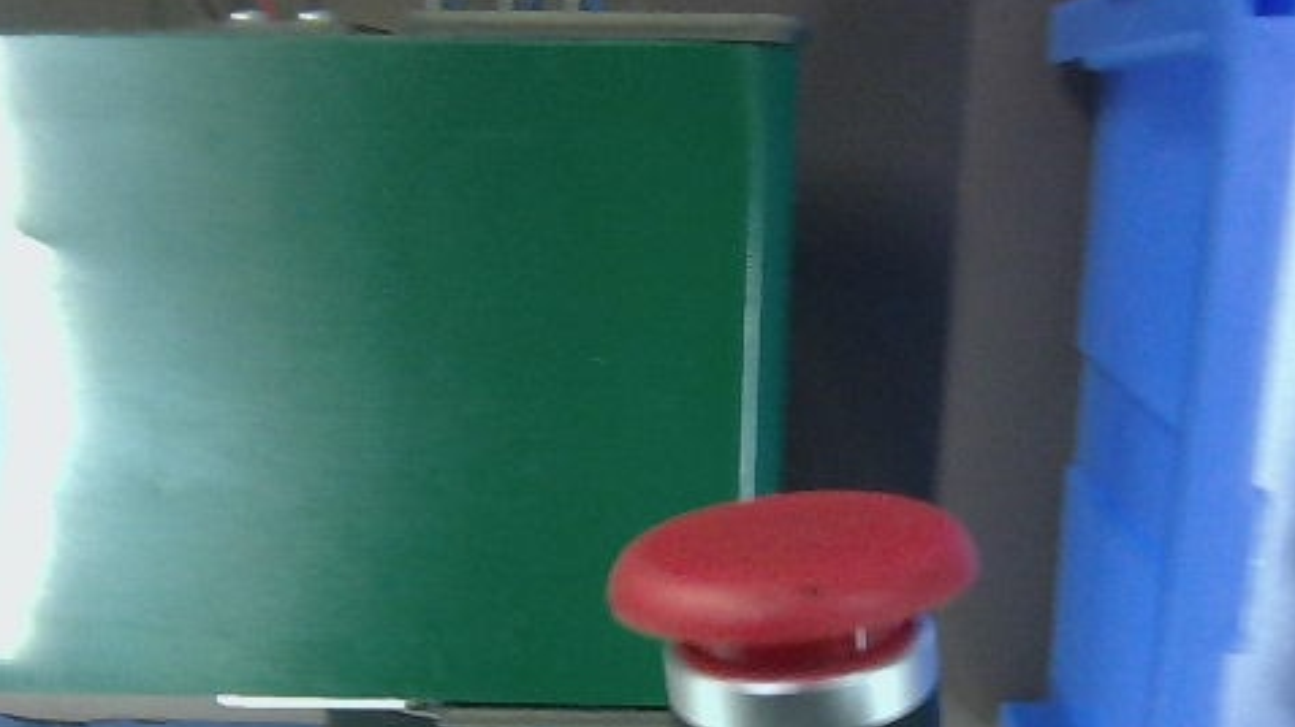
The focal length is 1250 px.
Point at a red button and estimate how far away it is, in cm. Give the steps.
Position in the image: (799, 587)
Opposite edges: (613, 605), (974, 565)
Span in the image = √((974 − 613)² + (605 − 565)²) = 363 px
Physical span ≈ 4.0 cm
Depth = focal length × physical span ÷ span in the image = 1250 × 4.0 ÷ 363 = 13.8 cm
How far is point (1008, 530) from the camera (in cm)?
35.0
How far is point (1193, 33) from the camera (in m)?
0.217
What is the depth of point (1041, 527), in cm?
35.0
